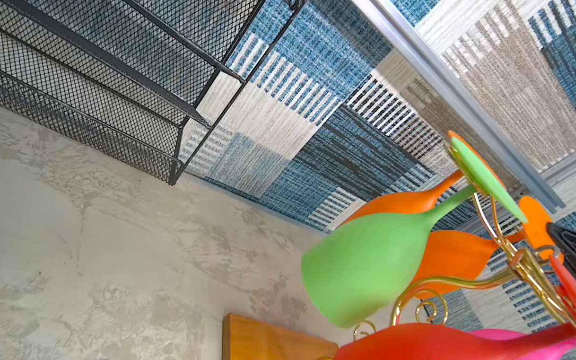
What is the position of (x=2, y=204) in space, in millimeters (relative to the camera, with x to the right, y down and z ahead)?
(-318, 26, 329)

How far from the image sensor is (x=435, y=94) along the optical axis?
1.996 feet

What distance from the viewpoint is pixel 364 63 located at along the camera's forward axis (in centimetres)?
53.9

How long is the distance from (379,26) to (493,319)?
0.73m

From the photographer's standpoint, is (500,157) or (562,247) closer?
(562,247)

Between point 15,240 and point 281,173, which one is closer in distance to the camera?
point 15,240

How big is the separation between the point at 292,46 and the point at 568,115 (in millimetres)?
598

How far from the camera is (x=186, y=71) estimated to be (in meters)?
0.44

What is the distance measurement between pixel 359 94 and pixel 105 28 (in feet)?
1.32

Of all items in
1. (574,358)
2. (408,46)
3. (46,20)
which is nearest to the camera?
(46,20)

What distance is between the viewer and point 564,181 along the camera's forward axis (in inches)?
31.42

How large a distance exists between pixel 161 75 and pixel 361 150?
402mm

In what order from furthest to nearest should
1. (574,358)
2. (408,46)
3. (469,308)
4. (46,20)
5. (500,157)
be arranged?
(469,308) → (574,358) → (500,157) → (408,46) → (46,20)

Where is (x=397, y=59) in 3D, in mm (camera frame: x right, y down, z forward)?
(175, -182, 545)

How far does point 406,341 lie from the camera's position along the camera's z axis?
230mm

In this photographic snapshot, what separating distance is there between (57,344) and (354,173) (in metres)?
0.58

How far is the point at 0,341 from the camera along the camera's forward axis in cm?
26.0

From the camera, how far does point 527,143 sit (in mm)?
739

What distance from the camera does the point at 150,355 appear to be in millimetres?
337

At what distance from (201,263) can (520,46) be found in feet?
2.01

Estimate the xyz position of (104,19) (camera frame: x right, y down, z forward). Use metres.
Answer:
(-0.239, -0.194, 0.407)

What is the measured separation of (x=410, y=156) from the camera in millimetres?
707

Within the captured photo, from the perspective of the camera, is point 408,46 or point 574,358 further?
point 574,358
